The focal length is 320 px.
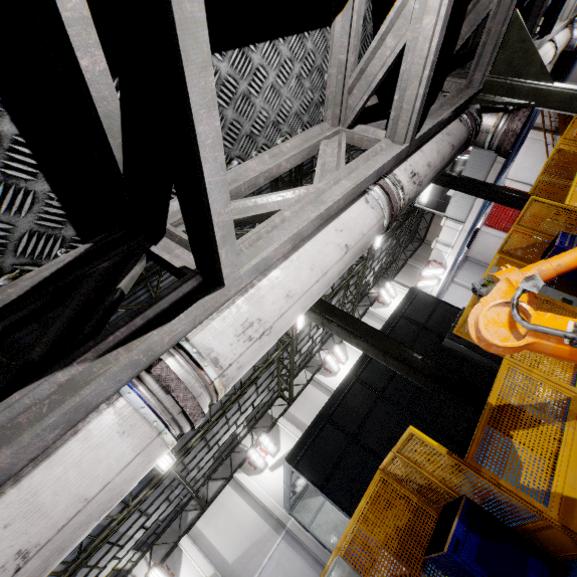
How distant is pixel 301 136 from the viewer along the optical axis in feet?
8.82

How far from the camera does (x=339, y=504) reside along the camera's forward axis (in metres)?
9.39

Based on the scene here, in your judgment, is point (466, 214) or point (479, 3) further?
point (466, 214)

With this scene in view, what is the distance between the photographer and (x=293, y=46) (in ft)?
7.33

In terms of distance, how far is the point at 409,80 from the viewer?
7.76 feet

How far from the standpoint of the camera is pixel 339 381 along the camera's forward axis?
22796 mm

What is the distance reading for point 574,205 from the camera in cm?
860

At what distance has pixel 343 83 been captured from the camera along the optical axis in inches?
105

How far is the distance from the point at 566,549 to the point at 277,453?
1737 centimetres

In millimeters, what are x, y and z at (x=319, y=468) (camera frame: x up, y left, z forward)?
(-5712, -961, 10042)

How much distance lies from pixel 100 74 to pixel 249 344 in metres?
1.26

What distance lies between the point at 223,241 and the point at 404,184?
1858mm

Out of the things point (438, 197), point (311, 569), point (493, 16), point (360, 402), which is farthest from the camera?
point (438, 197)

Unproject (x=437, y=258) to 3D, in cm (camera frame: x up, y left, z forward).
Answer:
(189, -964, 2111)

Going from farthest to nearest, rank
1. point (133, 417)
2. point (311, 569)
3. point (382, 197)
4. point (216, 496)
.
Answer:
1. point (216, 496)
2. point (311, 569)
3. point (382, 197)
4. point (133, 417)

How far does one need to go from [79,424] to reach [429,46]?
9.43 ft

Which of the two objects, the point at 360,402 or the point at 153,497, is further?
the point at 153,497

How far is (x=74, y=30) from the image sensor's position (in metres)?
1.12

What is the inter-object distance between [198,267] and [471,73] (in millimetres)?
4007

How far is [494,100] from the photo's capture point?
3.54m

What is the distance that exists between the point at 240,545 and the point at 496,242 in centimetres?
3076

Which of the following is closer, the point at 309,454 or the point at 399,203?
the point at 399,203

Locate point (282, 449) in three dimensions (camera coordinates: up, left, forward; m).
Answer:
(-9.93, 0.35, 19.51)
